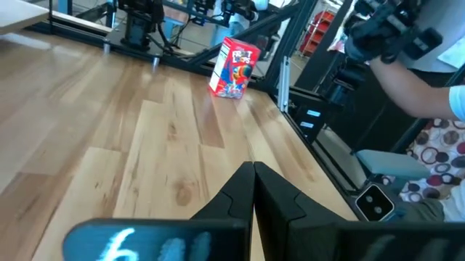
Determine whether the red box is wider than 4 cm. Yes or no?
yes
Could you estimate how far the red box is from the camera, in centimetres? Just the number.
49.8
How long is the red box, as best you can tell, in centimetres? Just the number.
12.1
